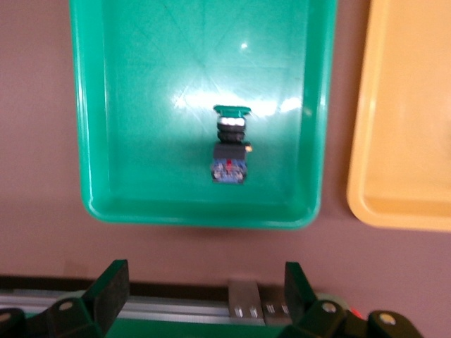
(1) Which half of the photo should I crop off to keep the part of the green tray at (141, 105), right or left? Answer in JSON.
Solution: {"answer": "right"}
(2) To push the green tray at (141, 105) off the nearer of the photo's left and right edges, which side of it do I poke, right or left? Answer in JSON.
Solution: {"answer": "right"}
